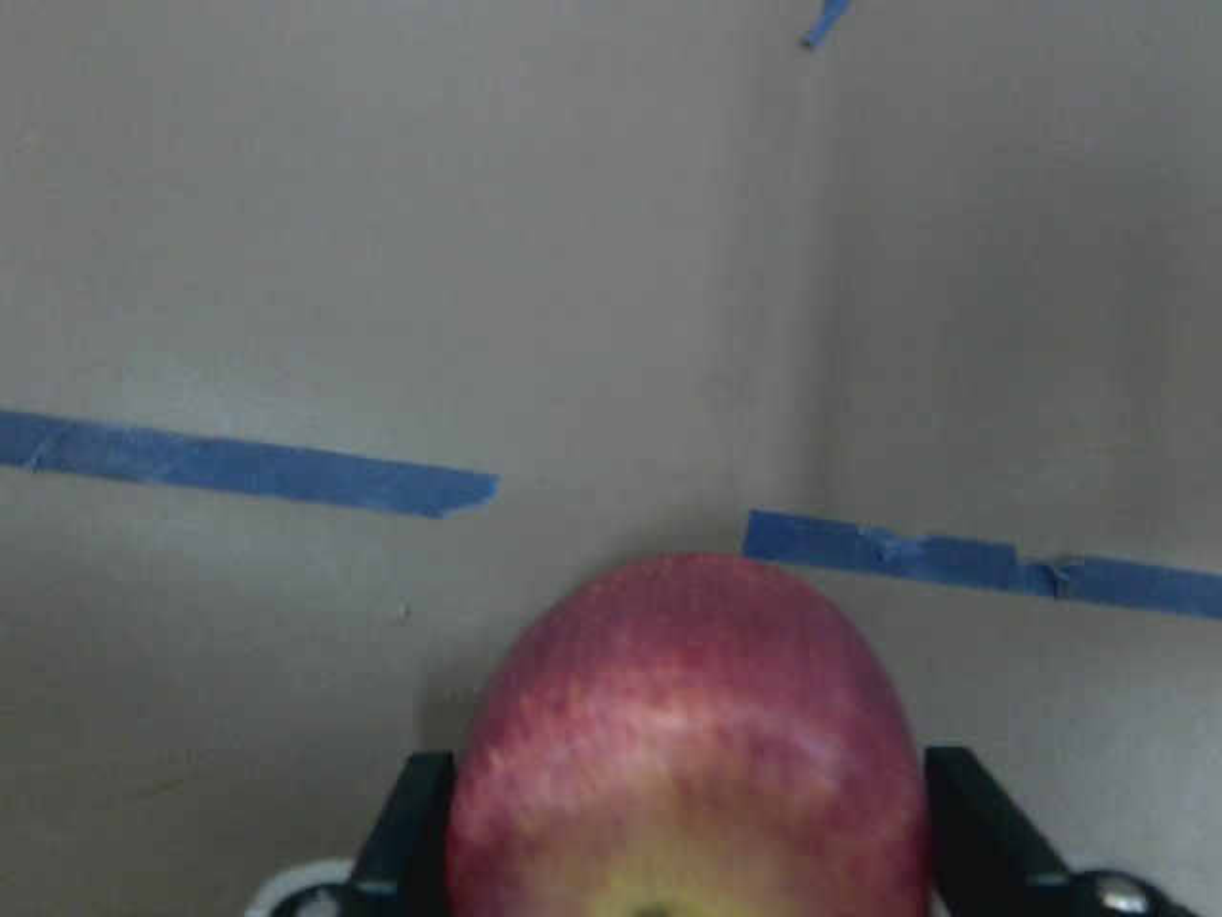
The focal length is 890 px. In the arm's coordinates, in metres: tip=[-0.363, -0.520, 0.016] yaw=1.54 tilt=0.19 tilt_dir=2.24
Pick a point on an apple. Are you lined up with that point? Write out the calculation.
Apple: pixel (690, 744)
Where the gripper would land: (684, 779)
Offset right in the image ~ -0.008 m
Offset up in the image ~ 0.020 m
Image right, in the arm's axes = (cos(yaw), sin(yaw)) = (cos(1.54), sin(1.54)) = (0.031, 1.000)
Image up, in the arm's axes = (-sin(yaw), cos(yaw)) = (-1.000, 0.031)
Move = offset right * image right + offset up * image up = -0.008 * (0.031, 1.000) + 0.020 * (-1.000, 0.031) = (-0.020, -0.007) m
New position = tip + move = (-0.363, -0.520) + (-0.020, -0.007) = (-0.383, -0.527) m
Distance to move = sqrt((-0.020)**2 + (-0.007)**2) = 0.021 m
Lined up (within 0.02 m)? 0.021 >= 0.02, so no
